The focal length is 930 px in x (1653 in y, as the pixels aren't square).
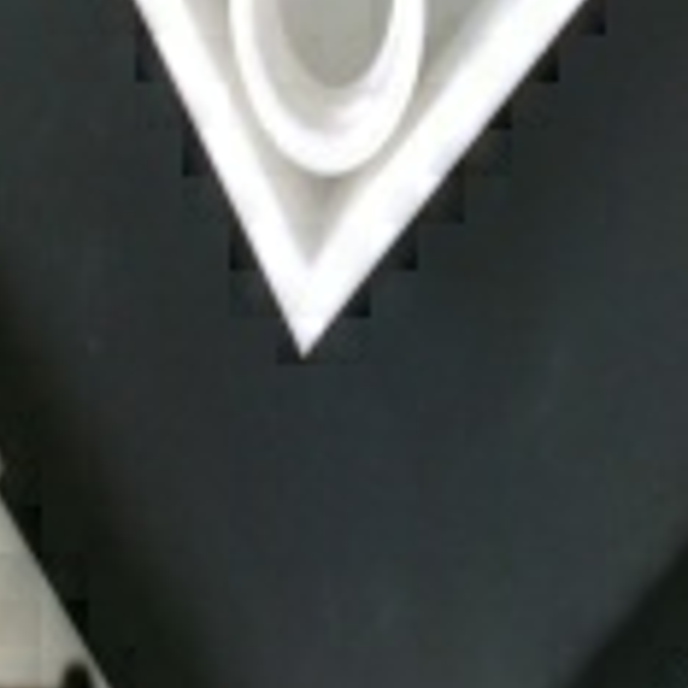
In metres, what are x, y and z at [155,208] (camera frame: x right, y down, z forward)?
(-0.038, -0.015, 0.191)

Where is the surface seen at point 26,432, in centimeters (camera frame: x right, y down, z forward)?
(-6.6, 1.0, 20.2)

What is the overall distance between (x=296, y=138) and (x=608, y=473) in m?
0.081

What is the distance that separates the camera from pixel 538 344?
0.193 meters

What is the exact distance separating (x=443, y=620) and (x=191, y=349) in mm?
64

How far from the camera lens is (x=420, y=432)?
0.650ft

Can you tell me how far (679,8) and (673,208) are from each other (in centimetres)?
2.3

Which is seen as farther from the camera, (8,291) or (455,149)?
(8,291)

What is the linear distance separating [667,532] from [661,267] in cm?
3.5

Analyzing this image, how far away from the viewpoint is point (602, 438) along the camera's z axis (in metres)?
0.197

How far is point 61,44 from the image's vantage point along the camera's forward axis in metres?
0.186

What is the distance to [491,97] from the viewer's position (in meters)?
0.161

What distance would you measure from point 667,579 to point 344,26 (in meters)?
0.099

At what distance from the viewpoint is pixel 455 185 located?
0.188m

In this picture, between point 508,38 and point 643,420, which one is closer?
point 508,38

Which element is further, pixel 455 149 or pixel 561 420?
pixel 561 420

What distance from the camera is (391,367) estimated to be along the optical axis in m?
0.196

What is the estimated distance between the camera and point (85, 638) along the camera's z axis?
210mm

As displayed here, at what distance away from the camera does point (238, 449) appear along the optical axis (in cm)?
20.1

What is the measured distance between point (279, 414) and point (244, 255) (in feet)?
0.068

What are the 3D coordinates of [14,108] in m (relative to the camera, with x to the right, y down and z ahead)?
(-0.064, -0.026, 0.189)
